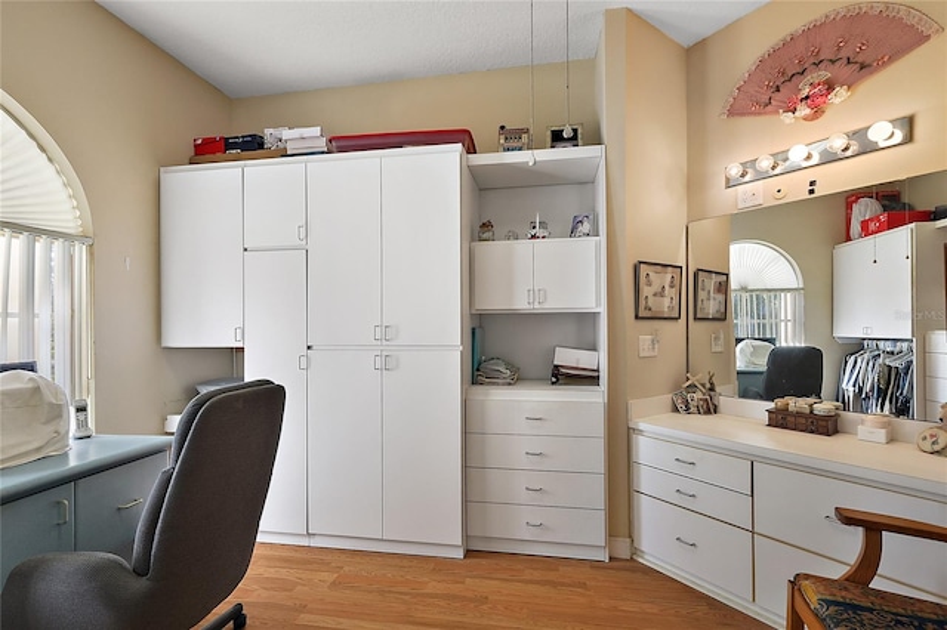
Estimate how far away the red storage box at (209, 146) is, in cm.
294.9
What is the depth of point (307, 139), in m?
2.787
